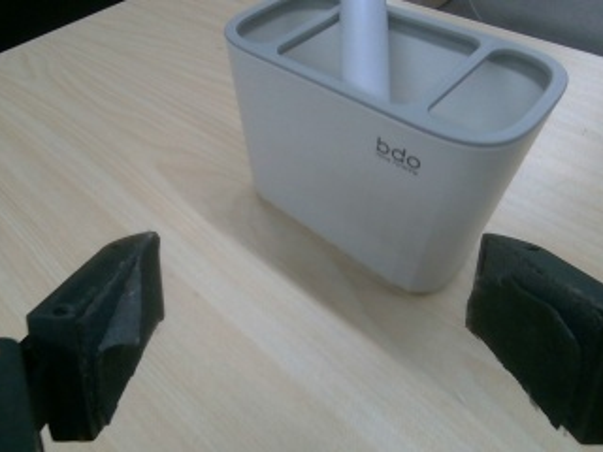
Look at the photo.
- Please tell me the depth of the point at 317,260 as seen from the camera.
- 24.8 cm
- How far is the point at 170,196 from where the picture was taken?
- 28.1 cm
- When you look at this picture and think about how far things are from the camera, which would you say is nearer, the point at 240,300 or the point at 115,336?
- the point at 115,336
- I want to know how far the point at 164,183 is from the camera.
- 28.9 cm
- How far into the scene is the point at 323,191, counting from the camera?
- 22.0 cm
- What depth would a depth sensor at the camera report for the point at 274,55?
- 18.1 cm
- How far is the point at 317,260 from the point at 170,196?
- 11.4 cm
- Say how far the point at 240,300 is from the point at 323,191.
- 7.7 cm
